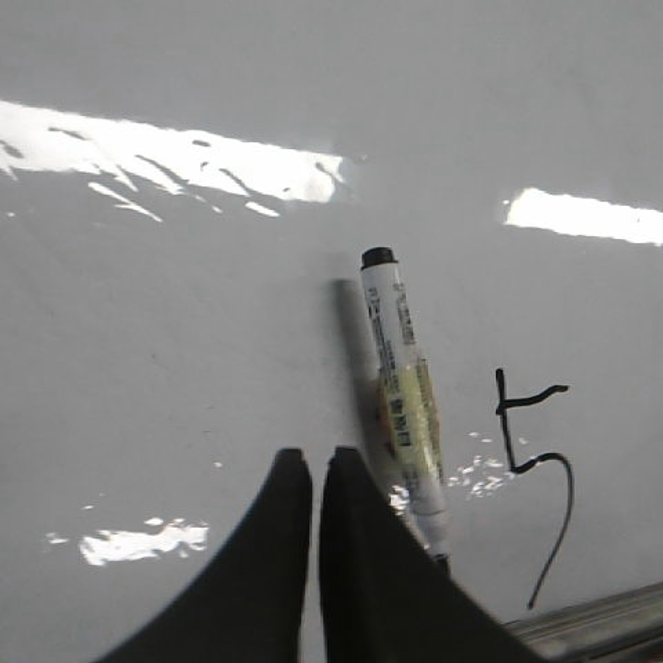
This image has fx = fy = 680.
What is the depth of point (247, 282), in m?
0.257
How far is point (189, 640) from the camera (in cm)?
6.2
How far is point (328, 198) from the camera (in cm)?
28.2
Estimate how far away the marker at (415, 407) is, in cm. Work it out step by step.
Physical size ≈ 1.9 cm
Opposite edges: (387, 413), (433, 404)
Size in the image = √((433 - 387)² + (413 - 404)²) = 47 px
Depth = focal length × physical size / size in the image = 680 × 1.9 / 47 = 27.5 cm
